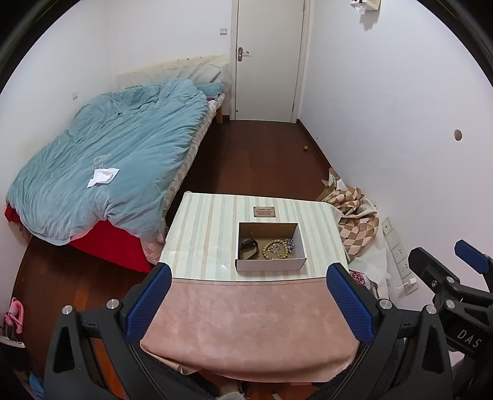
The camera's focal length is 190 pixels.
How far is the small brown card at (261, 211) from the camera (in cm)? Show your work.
Real size ≈ 7.5 cm
Opposite edges: (253, 211), (275, 211)
Size in the image = 275 − 253 = 22 px
Depth = focal length × real size ÷ size in the image = 190 × 7.5 ÷ 22 = 64.8 cm
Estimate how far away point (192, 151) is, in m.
0.967
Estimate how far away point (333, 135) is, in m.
1.465
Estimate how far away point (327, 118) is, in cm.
155.9
